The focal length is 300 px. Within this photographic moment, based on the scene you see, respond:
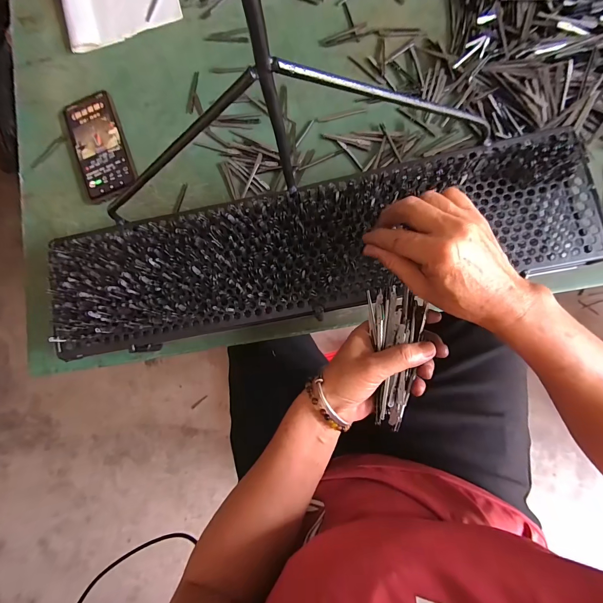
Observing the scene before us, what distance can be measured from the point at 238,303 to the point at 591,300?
1138mm

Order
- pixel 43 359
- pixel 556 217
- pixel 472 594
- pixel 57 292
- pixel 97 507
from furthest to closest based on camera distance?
1. pixel 97 507
2. pixel 43 359
3. pixel 57 292
4. pixel 556 217
5. pixel 472 594

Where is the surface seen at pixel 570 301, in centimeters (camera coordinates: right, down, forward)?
(82.2, 0.1, 93.2)

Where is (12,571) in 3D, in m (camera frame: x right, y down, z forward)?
(-0.991, 0.928, 1.045)

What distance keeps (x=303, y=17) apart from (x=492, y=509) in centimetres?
66.6

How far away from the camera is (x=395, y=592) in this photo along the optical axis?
19.6 cm

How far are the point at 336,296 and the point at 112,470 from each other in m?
1.127

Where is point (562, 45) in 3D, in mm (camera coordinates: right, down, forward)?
(322, -316, 376)

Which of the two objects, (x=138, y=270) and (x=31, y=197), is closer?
(x=138, y=270)

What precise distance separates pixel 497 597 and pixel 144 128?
0.615m

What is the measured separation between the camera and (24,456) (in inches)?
41.50

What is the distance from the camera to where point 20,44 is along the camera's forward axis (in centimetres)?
48.2

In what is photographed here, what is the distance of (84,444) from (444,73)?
1367mm

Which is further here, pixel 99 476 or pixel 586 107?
pixel 99 476

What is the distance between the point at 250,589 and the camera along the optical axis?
26.4cm

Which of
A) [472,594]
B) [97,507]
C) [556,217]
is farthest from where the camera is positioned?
[97,507]

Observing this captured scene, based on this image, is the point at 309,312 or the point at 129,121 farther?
the point at 129,121

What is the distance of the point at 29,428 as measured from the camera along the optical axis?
1120 mm

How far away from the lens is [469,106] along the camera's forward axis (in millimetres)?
397

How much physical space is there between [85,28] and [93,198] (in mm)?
274

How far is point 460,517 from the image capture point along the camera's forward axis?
28.8 centimetres

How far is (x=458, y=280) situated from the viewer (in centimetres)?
22.5

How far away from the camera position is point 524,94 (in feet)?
1.265
